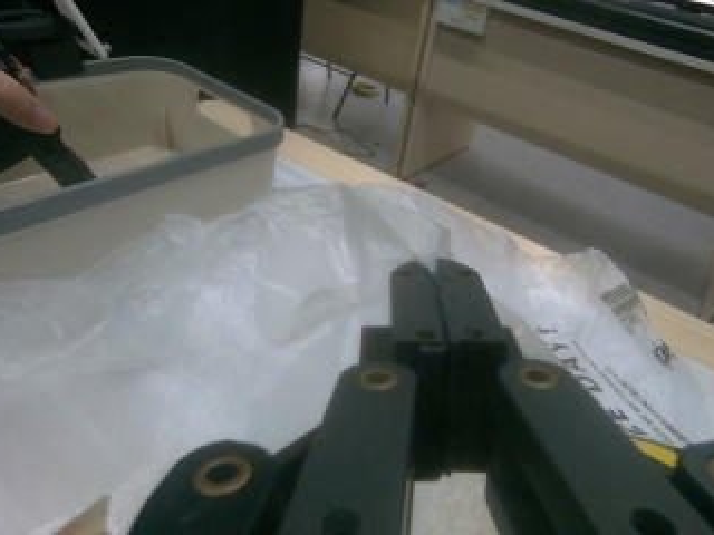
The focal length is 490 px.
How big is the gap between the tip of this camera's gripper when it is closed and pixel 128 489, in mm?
207

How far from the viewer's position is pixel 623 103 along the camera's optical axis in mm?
1351

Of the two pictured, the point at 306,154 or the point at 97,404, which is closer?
the point at 97,404

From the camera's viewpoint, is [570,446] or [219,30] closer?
[570,446]

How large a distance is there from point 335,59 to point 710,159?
52.07 inches

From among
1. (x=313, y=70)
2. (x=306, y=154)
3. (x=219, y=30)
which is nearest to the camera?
(x=306, y=154)

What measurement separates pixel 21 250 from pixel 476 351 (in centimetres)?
28.7

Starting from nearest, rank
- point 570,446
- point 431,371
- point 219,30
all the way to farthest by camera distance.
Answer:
1. point 570,446
2. point 431,371
3. point 219,30

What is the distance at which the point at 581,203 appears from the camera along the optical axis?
6.708 feet

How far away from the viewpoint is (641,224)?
197.6 centimetres

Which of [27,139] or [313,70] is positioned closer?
[27,139]

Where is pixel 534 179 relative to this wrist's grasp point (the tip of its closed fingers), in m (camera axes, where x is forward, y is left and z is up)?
(2.060, -0.797, 0.410)

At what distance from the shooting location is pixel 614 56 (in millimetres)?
1302

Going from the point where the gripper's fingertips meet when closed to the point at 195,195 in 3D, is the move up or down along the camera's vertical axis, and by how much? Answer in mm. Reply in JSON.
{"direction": "up", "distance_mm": 58}

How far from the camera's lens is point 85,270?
31.9 cm

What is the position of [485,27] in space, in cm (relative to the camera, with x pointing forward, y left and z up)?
(145.9, -39.4, 73.5)

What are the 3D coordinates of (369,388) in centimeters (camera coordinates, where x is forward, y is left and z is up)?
(6.8, -0.2, -1.7)

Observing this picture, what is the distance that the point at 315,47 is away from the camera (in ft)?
6.283

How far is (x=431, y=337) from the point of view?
0.082 metres

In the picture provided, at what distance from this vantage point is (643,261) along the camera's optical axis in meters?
1.758

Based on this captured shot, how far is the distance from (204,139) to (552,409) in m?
0.471

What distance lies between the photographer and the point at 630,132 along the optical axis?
4.527 ft

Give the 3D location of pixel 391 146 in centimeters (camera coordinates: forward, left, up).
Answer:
(226.7, -16.5, 56.9)

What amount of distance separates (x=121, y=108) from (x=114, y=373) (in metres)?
0.288

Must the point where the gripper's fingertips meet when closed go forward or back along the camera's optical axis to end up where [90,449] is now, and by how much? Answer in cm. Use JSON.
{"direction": "forward", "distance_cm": 14.5}

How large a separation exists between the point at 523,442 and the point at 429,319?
0.031 m

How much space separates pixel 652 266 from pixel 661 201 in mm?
616
